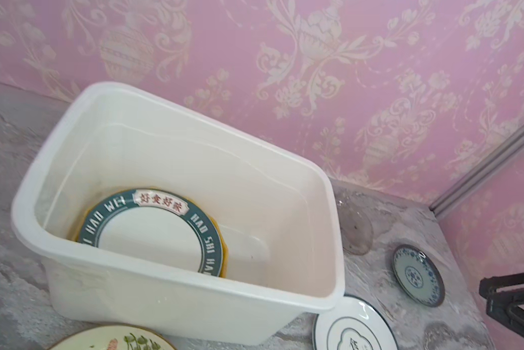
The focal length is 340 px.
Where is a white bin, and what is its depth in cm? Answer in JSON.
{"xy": [125, 140], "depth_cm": 45.2}
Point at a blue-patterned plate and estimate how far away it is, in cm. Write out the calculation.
Pixel: (414, 268)
Endpoints: (394, 251), (443, 300)
Size in pixels = √((443 − 394)² + (300 − 251)²) = 69 px
Actual size ≈ 15.2 cm
Distance from the camera = focal length × actual size / size in pixels = 340 × 15.2 / 69 = 74.9 cm
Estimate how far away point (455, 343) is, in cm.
73.8
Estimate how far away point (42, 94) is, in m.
0.580
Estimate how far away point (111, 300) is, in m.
0.365
